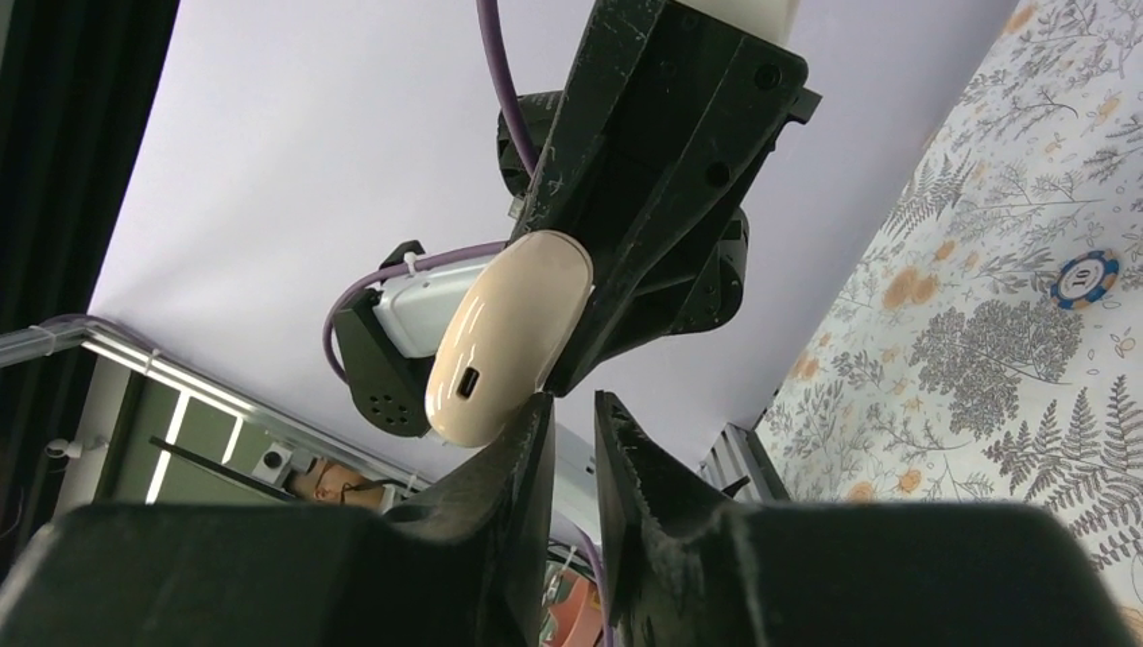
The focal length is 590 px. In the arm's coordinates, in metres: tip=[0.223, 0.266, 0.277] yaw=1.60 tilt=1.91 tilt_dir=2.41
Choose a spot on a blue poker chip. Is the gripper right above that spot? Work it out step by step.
Blue poker chip: at (1089, 272)
Going straight down, the gripper lands: below the picture
Offset right in the picture ≈ 0.178 m
Offset up in the picture ≈ 0.212 m
Picture right, in the arm's axes = (cos(yaw), sin(yaw)) = (cos(1.60), sin(1.60)) = (-0.029, 1.000)
Picture up, in the arm's axes = (-sin(yaw), cos(yaw)) = (-1.000, -0.029)
Move = offset right · picture right + offset up · picture up = 0.178 · (-0.029, 1.000) + 0.212 · (-1.000, -0.029) = (-0.217, 0.172) m
Target = tip + move = (0.223, 0.266) + (-0.217, 0.172) = (0.006, 0.438) m
Distance to move = √((-0.217)² + 0.172²) = 0.277 m
Lined up (within 0.02 m)? 0.277 ≥ 0.02, so no
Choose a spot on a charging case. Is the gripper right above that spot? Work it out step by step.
Charging case: at (514, 322)
Going straight down, the gripper lands: below the picture
Offset right in the picture ≈ 0.013 m
Offset up in the picture ≈ -0.023 m, after correcting for the viewing angle (in raw pixels, the point is above the landing spot)
Picture right, in the arm's axes = (cos(yaw), sin(yaw)) = (cos(1.60), sin(1.60)) = (-0.029, 1.000)
Picture up, in the arm's axes = (-sin(yaw), cos(yaw)) = (-1.000, -0.029)
Move = offset right · picture right + offset up · picture up = 0.013 · (-0.029, 1.000) + (-0.023) · (-1.000, -0.029) = (0.023, 0.014) m
Target = tip + move = (0.223, 0.266) + (0.023, 0.014) = (0.246, 0.280) m
Distance to move = √(0.023² + 0.014²) = 0.027 m
Lined up (within 0.02 m)? 0.027 ≥ 0.02, so no
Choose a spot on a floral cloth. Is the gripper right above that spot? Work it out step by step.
Floral cloth: at (963, 391)
Going straight down, the gripper lands: below the picture
Offset right in the picture ≈ 0.087 m
Offset up in the picture ≈ 0.268 m
Picture right, in the arm's axes = (cos(yaw), sin(yaw)) = (cos(1.60), sin(1.60)) = (-0.029, 1.000)
Picture up, in the arm's axes = (-sin(yaw), cos(yaw)) = (-1.000, -0.029)
Move = offset right · picture right + offset up · picture up = 0.087 · (-0.029, 1.000) + 0.268 · (-1.000, -0.029) = (-0.271, 0.079) m
Target = tip + move = (0.223, 0.266) + (-0.271, 0.079) = (-0.048, 0.345) m
Distance to move = √((-0.271)² + 0.079²) = 0.282 m
Lined up (within 0.02 m)? 0.282 ≥ 0.02, so no
